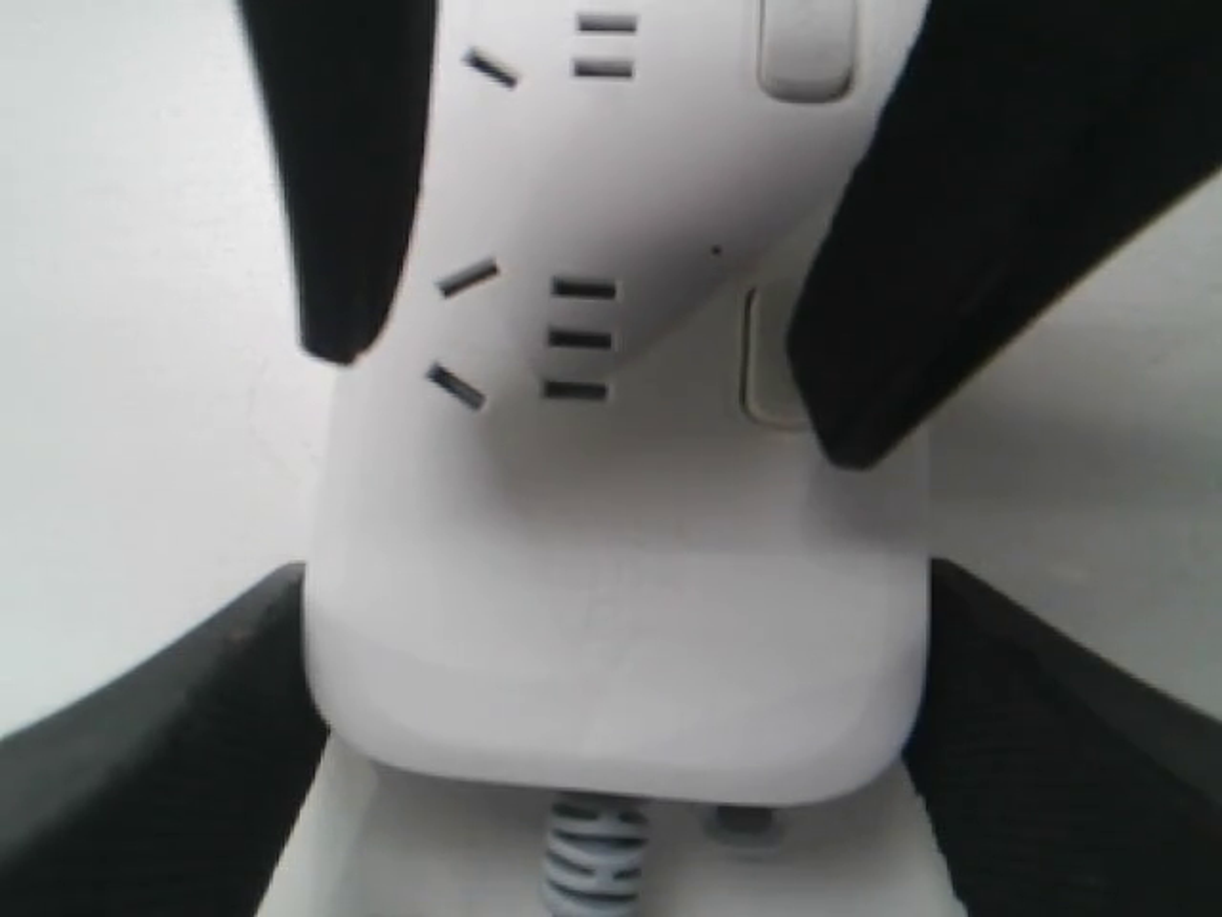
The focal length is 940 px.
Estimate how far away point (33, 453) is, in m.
0.143
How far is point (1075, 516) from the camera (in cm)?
13.5
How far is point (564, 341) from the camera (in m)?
0.108
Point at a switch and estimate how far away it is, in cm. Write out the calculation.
Pixel: (808, 37)
Opposite edges: (760, 51), (854, 51)
Size in the image = 854 - 760 = 94 px
Physical size ~ 1.2 cm
Depth = focal length * physical size / size in the image = 940 * 1.2 / 94 = 12.0 cm
